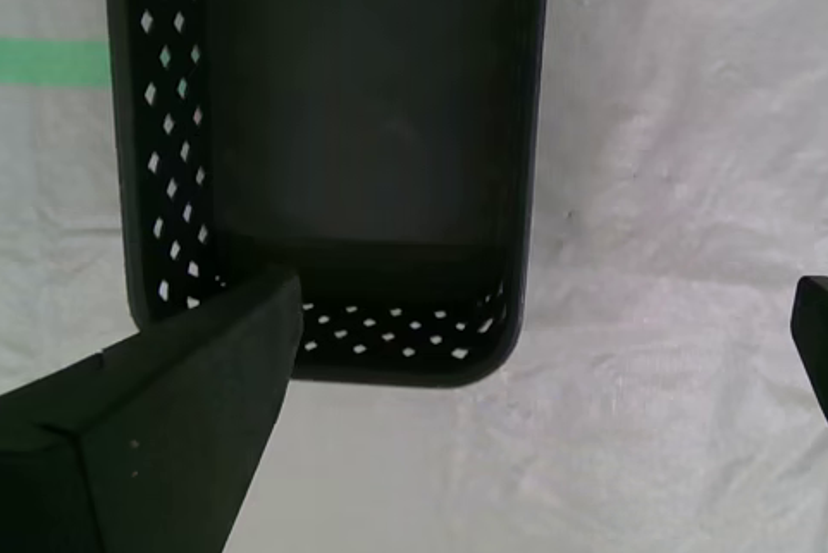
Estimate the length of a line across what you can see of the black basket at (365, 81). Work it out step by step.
Physical size ≈ 13.6 cm
Edges: (113, 69), (538, 90)
Apparent size = √((538 − 113)² + (90 − 69)²) = 426 px
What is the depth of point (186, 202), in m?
0.257
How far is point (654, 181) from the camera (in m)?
0.276
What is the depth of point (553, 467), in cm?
30.7
